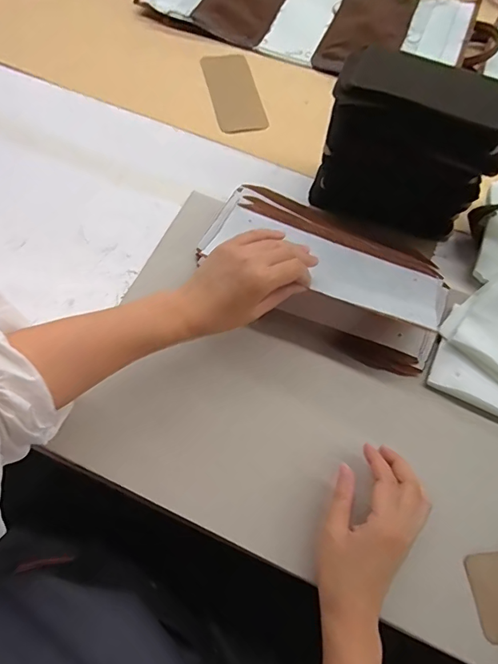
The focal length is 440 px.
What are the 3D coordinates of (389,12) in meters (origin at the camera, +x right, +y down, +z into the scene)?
(0.228, -0.522, 0.744)

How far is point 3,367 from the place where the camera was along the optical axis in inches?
12.24

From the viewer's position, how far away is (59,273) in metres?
0.519

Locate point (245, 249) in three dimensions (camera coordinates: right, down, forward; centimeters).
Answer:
(-0.4, -7.8, 41.7)

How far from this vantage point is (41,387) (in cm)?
32.6

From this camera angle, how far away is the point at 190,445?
49.3 centimetres

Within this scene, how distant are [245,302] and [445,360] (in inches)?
9.34

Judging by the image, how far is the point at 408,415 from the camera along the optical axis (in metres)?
0.480

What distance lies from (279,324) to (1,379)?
11.57 inches

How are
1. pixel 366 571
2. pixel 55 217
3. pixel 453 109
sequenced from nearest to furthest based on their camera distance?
1. pixel 366 571
2. pixel 453 109
3. pixel 55 217

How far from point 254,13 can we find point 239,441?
2.255ft

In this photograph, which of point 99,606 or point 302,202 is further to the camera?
point 302,202

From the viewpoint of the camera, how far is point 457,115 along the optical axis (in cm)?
44.2

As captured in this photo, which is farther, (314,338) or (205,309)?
(314,338)

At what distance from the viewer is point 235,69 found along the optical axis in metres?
0.688

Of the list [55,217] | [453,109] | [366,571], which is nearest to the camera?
[366,571]

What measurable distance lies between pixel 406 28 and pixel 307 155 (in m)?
0.315

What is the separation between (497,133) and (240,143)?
32.5 centimetres

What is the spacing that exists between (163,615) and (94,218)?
463 millimetres

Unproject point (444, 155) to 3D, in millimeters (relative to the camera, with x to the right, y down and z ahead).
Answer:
(206, -186, 480)

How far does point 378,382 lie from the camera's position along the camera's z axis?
496mm

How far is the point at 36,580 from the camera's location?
1.179 ft

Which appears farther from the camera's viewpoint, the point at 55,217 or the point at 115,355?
the point at 55,217
